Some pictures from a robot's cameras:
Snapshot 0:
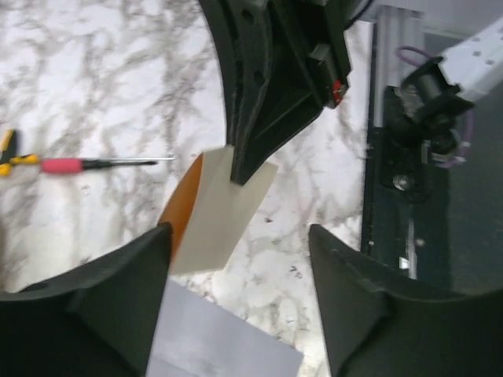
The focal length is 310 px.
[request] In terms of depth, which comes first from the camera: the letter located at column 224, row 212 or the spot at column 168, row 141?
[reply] letter located at column 224, row 212
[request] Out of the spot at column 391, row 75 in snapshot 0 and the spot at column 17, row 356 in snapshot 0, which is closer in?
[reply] spot at column 17, row 356 in snapshot 0
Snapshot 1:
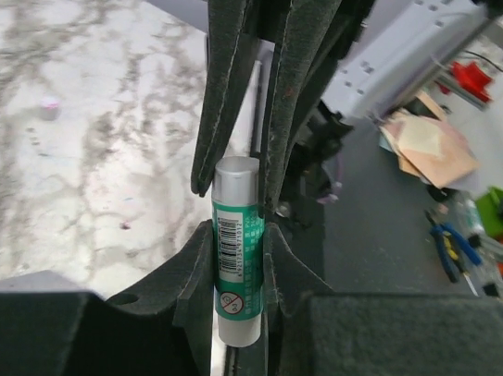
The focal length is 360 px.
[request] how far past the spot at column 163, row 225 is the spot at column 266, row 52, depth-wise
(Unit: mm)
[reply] 318
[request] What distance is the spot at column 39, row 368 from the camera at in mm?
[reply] 29
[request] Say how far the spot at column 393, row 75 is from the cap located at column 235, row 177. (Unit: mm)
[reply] 381
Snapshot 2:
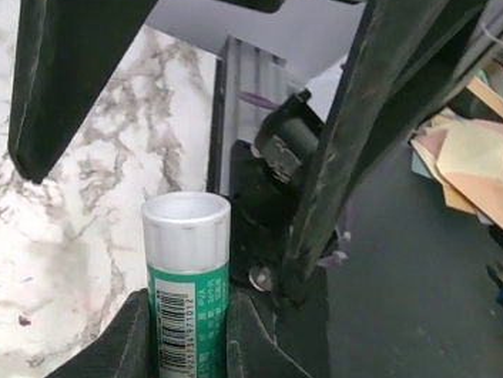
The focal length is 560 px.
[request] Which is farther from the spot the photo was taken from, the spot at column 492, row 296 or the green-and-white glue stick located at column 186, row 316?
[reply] spot at column 492, row 296
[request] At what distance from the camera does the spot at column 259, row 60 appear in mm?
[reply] 809
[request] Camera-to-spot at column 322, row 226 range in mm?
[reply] 115
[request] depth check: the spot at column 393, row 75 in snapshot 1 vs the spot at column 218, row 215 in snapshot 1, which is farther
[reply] spot at column 393, row 75 in snapshot 1
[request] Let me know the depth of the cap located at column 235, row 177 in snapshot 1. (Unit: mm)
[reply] 120
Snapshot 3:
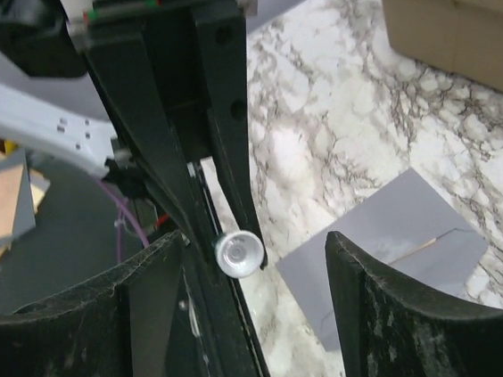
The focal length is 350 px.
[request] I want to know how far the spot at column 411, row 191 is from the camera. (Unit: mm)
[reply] 432
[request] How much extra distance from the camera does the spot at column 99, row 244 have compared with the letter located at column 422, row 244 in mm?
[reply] 210
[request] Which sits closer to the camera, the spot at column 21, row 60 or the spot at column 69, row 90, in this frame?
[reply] spot at column 21, row 60
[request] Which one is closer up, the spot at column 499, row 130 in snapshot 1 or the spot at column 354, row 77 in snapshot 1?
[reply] spot at column 354, row 77 in snapshot 1
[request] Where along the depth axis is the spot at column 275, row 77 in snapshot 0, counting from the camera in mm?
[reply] 183
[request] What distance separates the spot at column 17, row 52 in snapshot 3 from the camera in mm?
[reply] 239
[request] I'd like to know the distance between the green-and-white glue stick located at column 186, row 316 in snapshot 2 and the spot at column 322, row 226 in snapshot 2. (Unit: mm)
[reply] 37
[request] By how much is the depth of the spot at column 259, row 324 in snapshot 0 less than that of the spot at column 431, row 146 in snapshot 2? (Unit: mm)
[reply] 432
